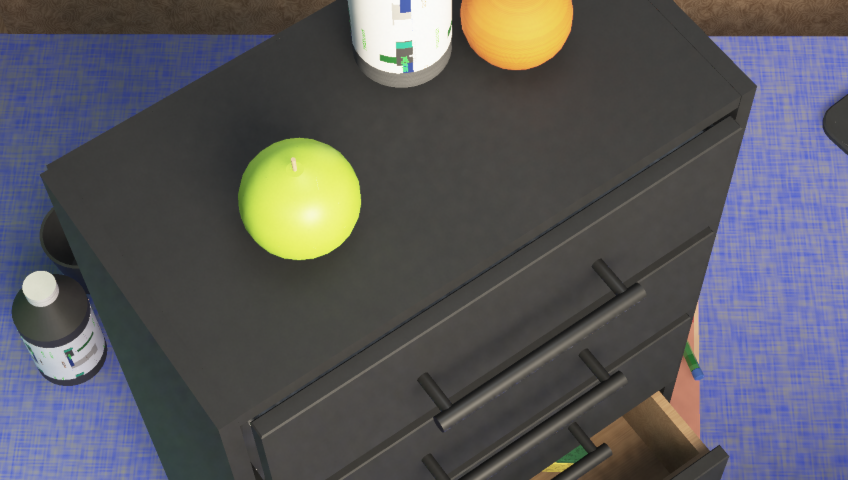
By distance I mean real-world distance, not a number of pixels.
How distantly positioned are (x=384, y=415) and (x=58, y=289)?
611 mm

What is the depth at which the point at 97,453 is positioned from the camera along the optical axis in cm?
157.0

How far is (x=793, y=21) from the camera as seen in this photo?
1.990 m

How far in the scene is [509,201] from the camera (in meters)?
0.951

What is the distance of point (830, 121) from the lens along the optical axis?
1.724m

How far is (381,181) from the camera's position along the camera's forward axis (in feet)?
3.145

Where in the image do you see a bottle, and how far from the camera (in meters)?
(59, 328), 1.516 meters

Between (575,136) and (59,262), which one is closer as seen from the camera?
(575,136)

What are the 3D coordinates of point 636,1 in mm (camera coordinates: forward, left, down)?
(1018, -130, -146)

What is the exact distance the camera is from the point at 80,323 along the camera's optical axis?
1526 mm

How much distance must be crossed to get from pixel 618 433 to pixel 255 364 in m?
0.584

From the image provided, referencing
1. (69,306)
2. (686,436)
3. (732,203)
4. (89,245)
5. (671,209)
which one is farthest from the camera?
(732,203)

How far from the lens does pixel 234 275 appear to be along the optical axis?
930 millimetres

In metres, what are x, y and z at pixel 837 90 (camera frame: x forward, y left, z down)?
(1.755, -0.436, -0.158)

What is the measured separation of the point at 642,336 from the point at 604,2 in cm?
26.6

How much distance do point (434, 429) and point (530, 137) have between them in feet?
0.673

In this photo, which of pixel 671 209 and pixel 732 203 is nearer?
pixel 671 209

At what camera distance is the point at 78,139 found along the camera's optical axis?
174.2cm
